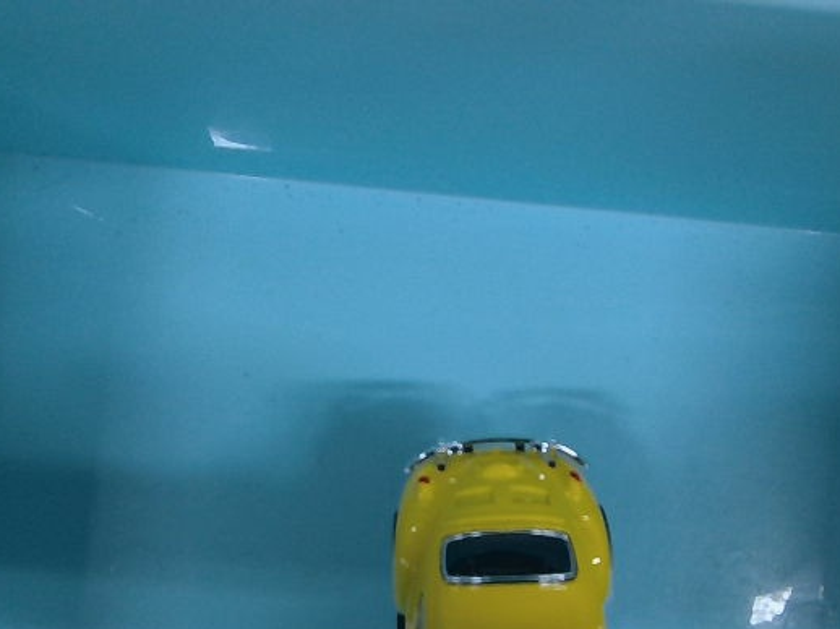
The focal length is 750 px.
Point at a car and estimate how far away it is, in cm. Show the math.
Pixel: (503, 555)
Edge pixels: (396, 607), (604, 607)
Size in the image = 604 - 396 = 208 px
Real size ≈ 4.0 cm
Distance from the camera = focal length · real size / size in the image = 750 · 4.0 / 208 = 14.4 cm
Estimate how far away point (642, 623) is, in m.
0.208
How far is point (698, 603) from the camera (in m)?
0.208
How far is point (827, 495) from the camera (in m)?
0.208
